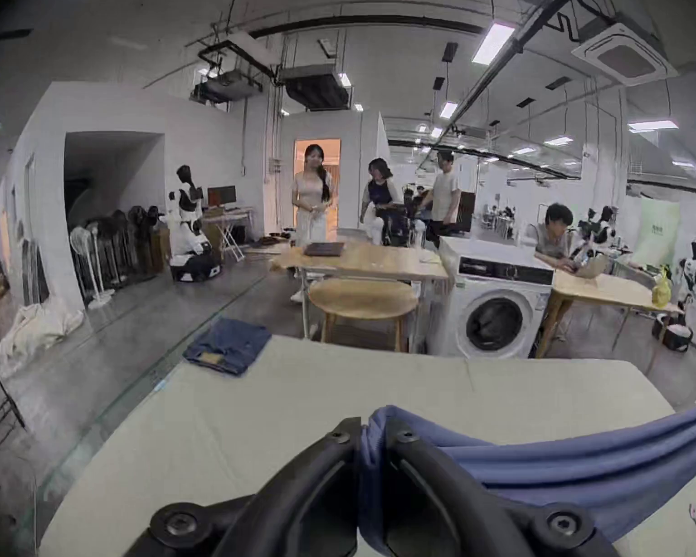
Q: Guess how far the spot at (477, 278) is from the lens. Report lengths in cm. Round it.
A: 119 centimeters
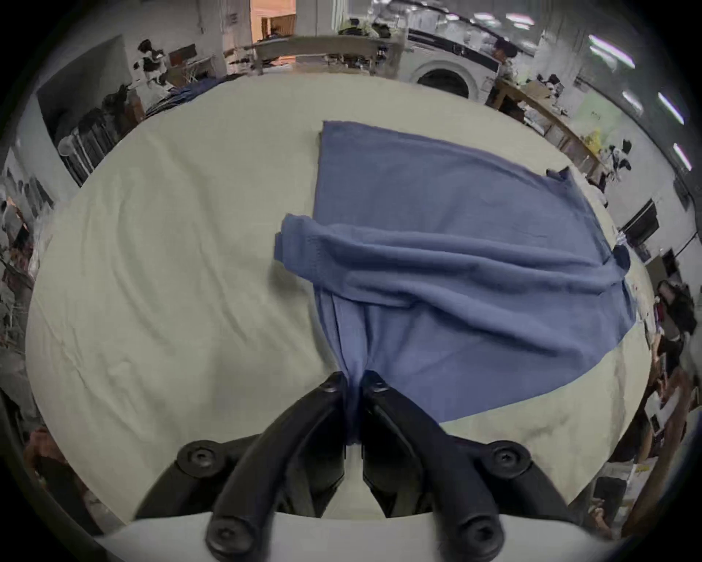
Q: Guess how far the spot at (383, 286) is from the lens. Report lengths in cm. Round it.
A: 14 centimeters
